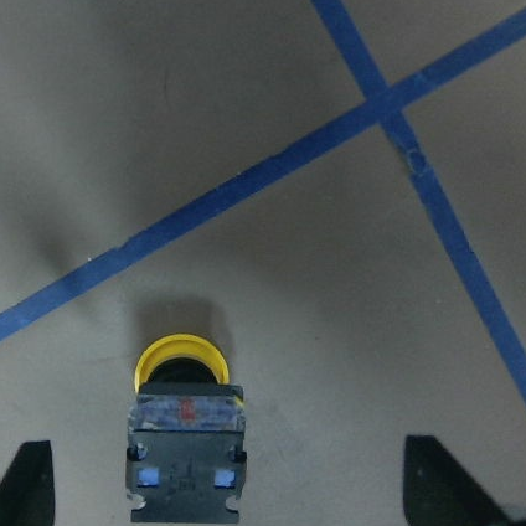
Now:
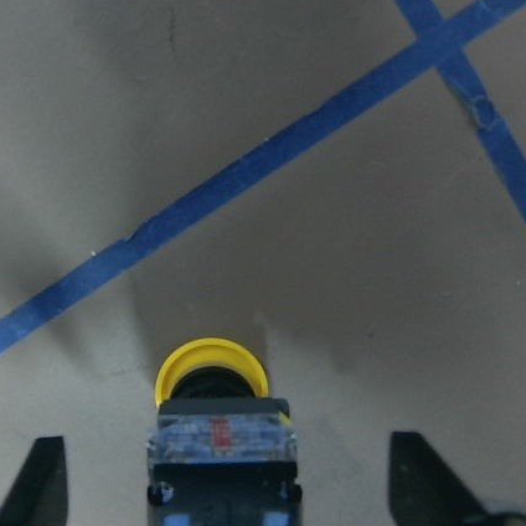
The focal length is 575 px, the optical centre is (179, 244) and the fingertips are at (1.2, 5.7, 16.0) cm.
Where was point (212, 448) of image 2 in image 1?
[179, 420]
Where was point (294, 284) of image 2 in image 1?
[255, 293]
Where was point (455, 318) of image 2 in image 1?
[386, 327]
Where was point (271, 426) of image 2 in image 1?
[226, 405]
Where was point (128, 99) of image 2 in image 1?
[125, 135]
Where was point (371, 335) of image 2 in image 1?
[317, 338]
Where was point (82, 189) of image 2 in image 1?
[82, 205]
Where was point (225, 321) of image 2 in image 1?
[196, 321]
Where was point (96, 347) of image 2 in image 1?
[86, 337]
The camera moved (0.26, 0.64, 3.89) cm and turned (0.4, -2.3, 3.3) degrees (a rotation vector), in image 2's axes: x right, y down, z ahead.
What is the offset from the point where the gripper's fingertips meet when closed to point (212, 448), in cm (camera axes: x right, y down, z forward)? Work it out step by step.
Same point in image 1: (179, 420)
Lens distortion: small
With the camera's turn undone = (179, 420) rotated by (-0.4, 2.3, -3.3) degrees = (212, 424)
Shift in y = 424 - 448 = -24 px
Pixels from centre = 424 - 244 = 180 px
Depth = (focal length * move down - pixels from centre * move ahead) / shift = (575 * 0.64 - 180 * 3.89) / (-24) = (368 - 700.2) / (-24) = -332.2 / (-24) = 13.8 cm
Right of the camera = (x - centre x) * depth / focal length = (212 - 179) * 13.8 / 575 = 0.8 cm
Down from the camera = (y - centre y) * depth / focal length = (448 - 244) * 13.8 / 575 = 4.9 cm
Offset = (right, down, depth) - fingertips = (0.8, 4.9, 13.8) - (1.2, 5.7, 16.0) = (-0.4, -0.8, -2.2) cm
Would the fingertips close on that exact spot? maybe
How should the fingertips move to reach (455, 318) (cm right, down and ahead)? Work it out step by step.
Same point in image 1: (386, 327)
Lens distortion: small
With the camera's turn undone = (386, 327) rotated by (-0.4, 2.3, -3.3) degrees = (417, 320)
Shift in x = 417 - 455 = -38 px
Pixels from centre = 417 - 179 = 238 px
Depth = (focal length * move right - pixels from centre * move ahead) / shift = (575 * 0.26 - 238 * 3.89) / (-38) = (149.5 - 925.82) / (-38) = -776.32 / (-38) = 20.4 cm
Right of the camera = (x - centre x) * depth / focal length = (455 - 179) * 20.4 / 575 = 9.8 cm
Down from the camera = (y - centre y) * depth / focal length = (318 - 244) * 20.4 / 575 = 2.6 cm
Offset = (right, down, depth) - fingertips = (9.8, 2.6, 20.4) - (1.2, 5.7, 16.0) = (8.6, -3.1, 4.4) cm
Would the fingertips close on that exact spot? no
